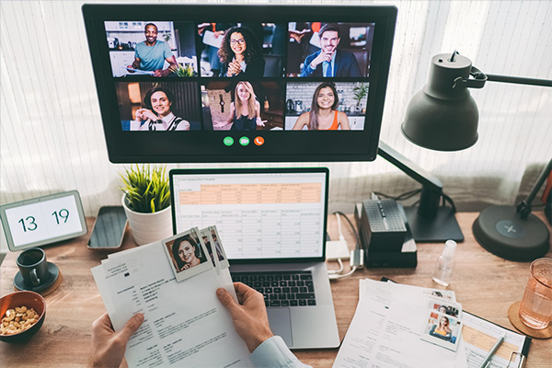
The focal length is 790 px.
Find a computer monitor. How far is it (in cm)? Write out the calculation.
Position in the image: (240, 81)
Edge pixels: (97, 81), (386, 81)
Size in the image = 386 − 97 = 289 px
Physical size ≈ 54.7 cm
Distance = focal length × physical size ÷ size in the image = 790 × 54.7 ÷ 289 = 149.5 cm
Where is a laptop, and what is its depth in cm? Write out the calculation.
Position in the image: (269, 239)
Edge pixels: (217, 169), (339, 344)
Size in the image = √((339 − 217)² + (344 − 169)²) = 213 px
Physical size ≈ 45.3 cm
Distance = focal length × physical size ÷ size in the image = 790 × 45.3 ÷ 213 = 168.0 cm
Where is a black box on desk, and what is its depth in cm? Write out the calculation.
Position in the image: (386, 243)
Edge pixels: (355, 206), (410, 267)
Size in the image = √((410 − 355)² + (267 − 206)²) = 82 px
Physical size ≈ 18.2 cm
Distance = focal length × physical size ÷ size in the image = 790 × 18.2 ÷ 82 = 175.3 cm
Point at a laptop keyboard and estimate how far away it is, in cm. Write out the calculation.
Position in the image: (281, 287)
Edge pixels: (232, 277), (314, 293)
Size in the image = √((314 − 232)² + (293 − 277)²) = 84 px
Physical size ≈ 17.8 cm
Distance = focal length × physical size ÷ size in the image = 790 × 17.8 ÷ 84 = 167.4 cm
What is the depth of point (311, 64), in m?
1.482
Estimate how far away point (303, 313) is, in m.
1.631
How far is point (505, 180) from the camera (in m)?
1.954
